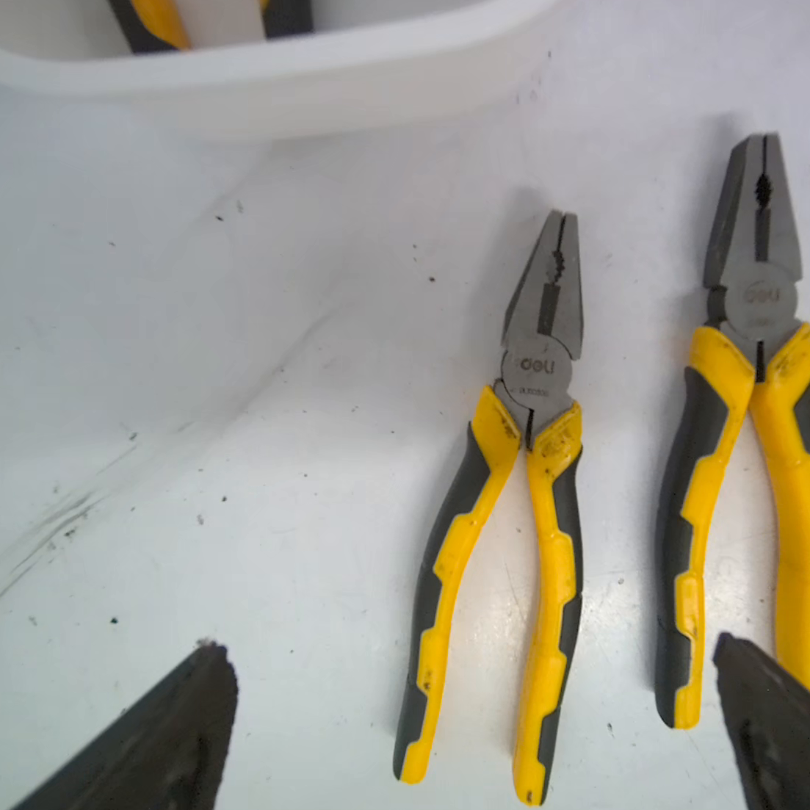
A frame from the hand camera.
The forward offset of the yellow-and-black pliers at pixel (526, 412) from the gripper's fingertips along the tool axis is 0.069 m.
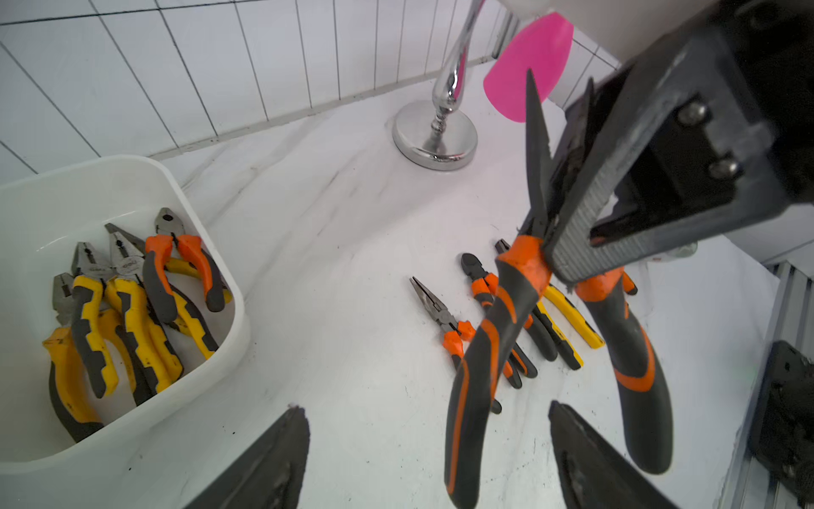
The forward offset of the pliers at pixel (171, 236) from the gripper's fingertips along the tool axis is 0.210 m.
